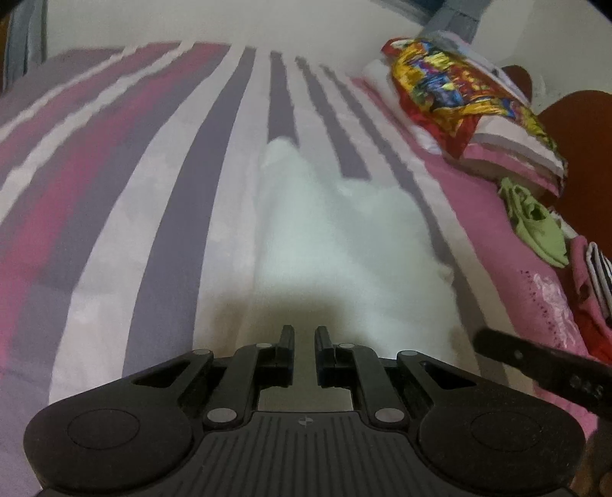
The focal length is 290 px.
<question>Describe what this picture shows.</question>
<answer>A black robotic gripper is in front of a white cloth lying on a striped bedsheet, with a colourful patterned fabric, a green cloth and other folded fabrics off to the right.</answer>
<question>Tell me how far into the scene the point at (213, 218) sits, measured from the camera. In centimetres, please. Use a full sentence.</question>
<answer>As far as I can tell, the point at (213, 218) is 26.5 cm from the camera.</answer>
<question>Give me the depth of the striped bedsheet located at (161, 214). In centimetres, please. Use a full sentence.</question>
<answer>The distance from the camera to the striped bedsheet located at (161, 214) comes out to 25.1 cm.</answer>
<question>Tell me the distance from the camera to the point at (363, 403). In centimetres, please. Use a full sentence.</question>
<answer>From the viewpoint of this photo, the point at (363, 403) is 6.6 cm away.</answer>
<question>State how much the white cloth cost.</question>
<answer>Can't tell its price from the photo</answer>
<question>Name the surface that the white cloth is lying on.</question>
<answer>A bed with a striped sheet</answer>
